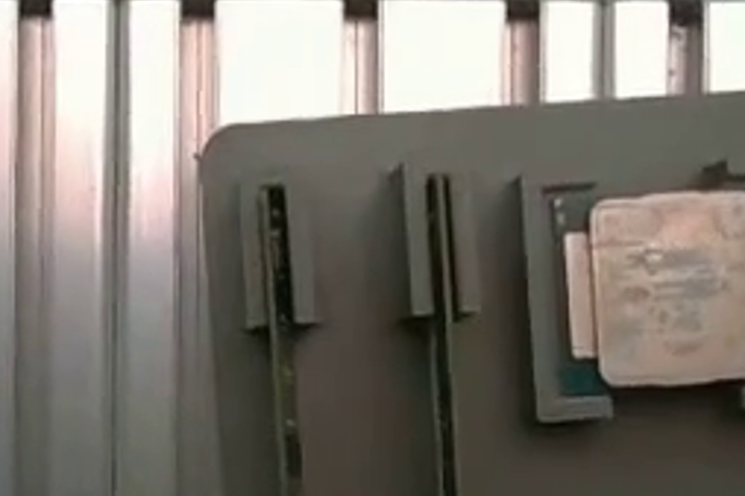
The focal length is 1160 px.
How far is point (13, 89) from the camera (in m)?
0.28
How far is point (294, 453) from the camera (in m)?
0.27
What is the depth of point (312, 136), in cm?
27.6
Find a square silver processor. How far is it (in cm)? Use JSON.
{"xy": [676, 274], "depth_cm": 26.0}
